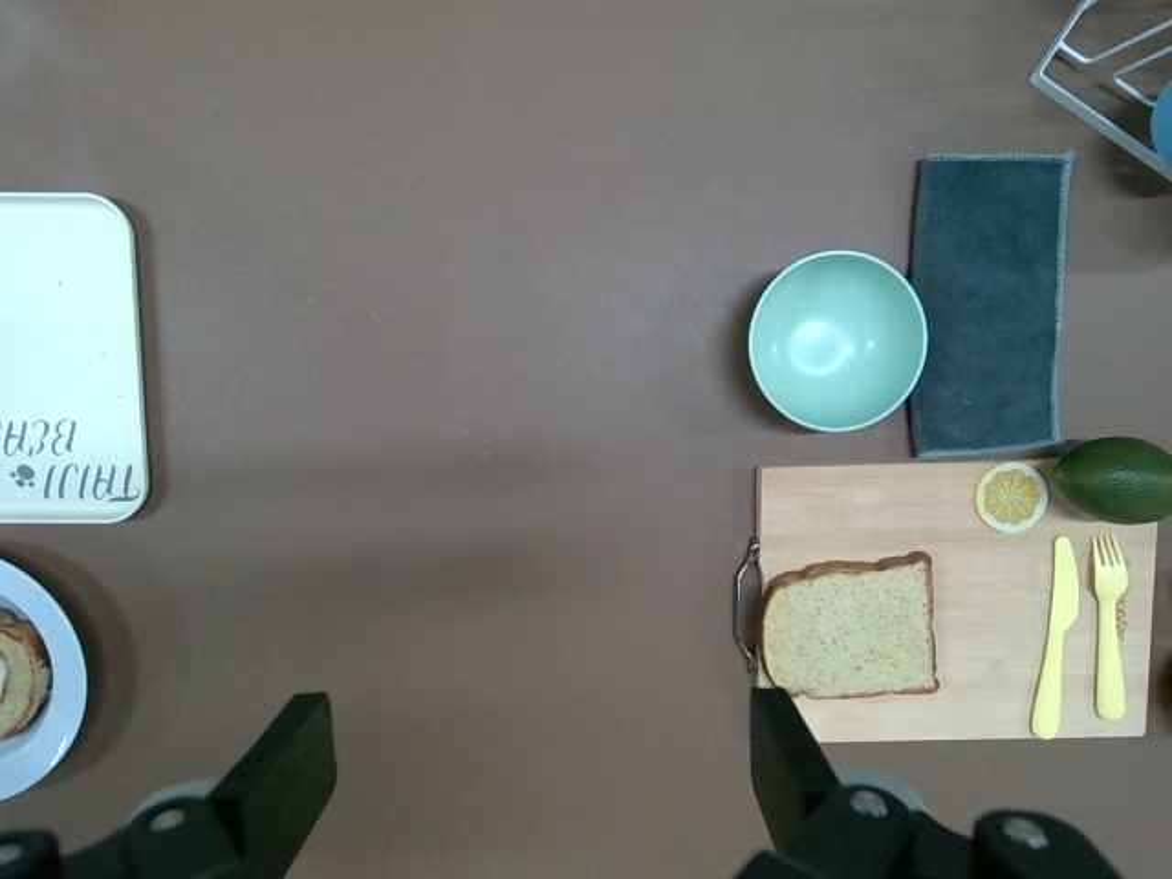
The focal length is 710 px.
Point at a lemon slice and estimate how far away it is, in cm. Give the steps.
Position in the image: (1011, 499)
Endpoints: (975, 497), (1046, 497)
Size in the image = 1046 - 975 = 71 px
Real size ~ 5.9 cm
Depth = focal length * real size / size in the image = 710 * 5.9 / 71 = 59.0 cm
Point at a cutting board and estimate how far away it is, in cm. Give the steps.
Position in the image: (868, 511)
Endpoints: (956, 461), (961, 738)
Size in the image = sqrt((961 - 956)**2 + (738 - 461)**2) = 277 px
Real size ~ 23.7 cm
Depth = focal length * real size / size in the image = 710 * 23.7 / 277 = 60.7 cm
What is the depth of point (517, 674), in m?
0.602
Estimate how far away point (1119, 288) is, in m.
0.570
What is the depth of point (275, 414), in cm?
58.0
